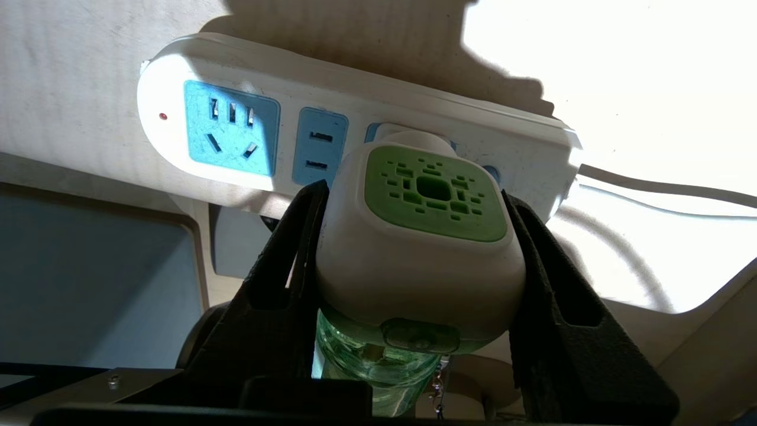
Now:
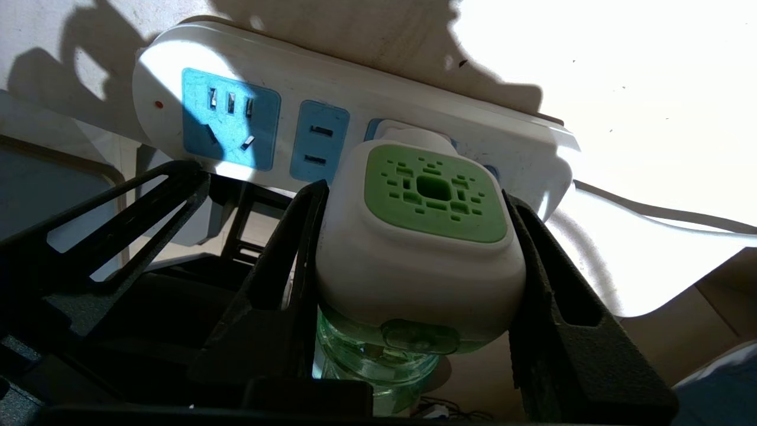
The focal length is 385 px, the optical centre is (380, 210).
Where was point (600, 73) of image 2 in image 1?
[595, 97]
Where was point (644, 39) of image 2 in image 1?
[627, 65]
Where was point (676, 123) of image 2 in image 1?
[676, 127]
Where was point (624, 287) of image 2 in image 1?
[666, 278]
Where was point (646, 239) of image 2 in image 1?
[676, 231]
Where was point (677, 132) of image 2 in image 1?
[679, 135]
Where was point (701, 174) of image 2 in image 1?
[714, 167]
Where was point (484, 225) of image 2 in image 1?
on the gripper
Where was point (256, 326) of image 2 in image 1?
on the gripper
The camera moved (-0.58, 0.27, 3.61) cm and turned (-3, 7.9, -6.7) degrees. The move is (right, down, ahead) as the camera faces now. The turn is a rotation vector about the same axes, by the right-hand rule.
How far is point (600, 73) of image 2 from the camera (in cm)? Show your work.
In image 1: (595, 97)
Lens distortion: small
Corrected for the turn = (595, 97) rotated by (3, -7.9, 6.7) degrees = (544, 105)
Shift in x = 544 - 600 = -56 px
Pixels from centre = 544 - 380 = 164 px
Depth = (focal length · move right - pixels from centre · move ahead) / shift = (385 · (-0.58) - 164 · 3.61) / (-56) = (-223.3 - 592.04) / (-56) = -815.34 / (-56) = 14.6 cm
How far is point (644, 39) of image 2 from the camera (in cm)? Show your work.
In image 1: (627, 65)
Lens distortion: small
Corrected for the turn = (627, 65) rotated by (3, -7.9, 6.7) degrees = (576, 79)
Shift in x = 576 - 644 = -68 px
Pixels from centre = 576 - 380 = 196 px
Depth = (focal length · move right - pixels from centre · move ahead) / shift = (385 · (-0.58) - 196 · 3.61) / (-68) = (-223.3 - 707.56) / (-68) = -930.86 / (-68) = 13.7 cm
